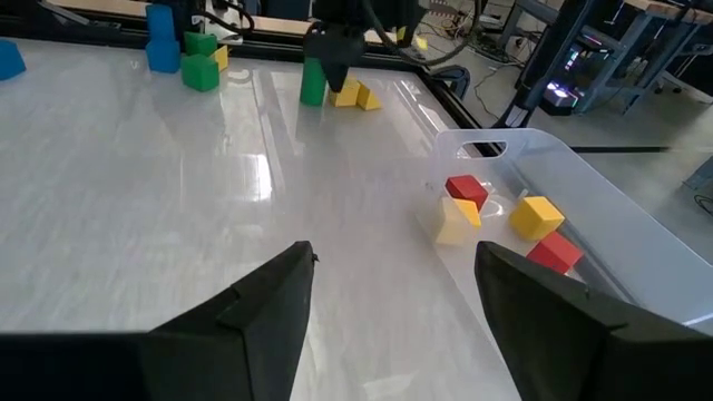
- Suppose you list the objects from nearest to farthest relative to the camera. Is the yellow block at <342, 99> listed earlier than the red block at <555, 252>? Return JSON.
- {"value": "no"}
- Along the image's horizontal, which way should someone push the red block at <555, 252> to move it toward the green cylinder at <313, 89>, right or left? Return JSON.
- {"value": "left"}
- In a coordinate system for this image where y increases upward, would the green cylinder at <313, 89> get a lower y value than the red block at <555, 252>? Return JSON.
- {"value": "no"}
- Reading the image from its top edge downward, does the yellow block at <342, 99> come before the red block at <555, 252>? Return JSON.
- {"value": "yes"}
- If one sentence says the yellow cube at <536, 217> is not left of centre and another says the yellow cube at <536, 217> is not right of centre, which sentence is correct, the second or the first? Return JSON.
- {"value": "the first"}
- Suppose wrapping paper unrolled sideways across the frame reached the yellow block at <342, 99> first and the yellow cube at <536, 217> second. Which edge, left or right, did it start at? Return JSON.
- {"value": "left"}
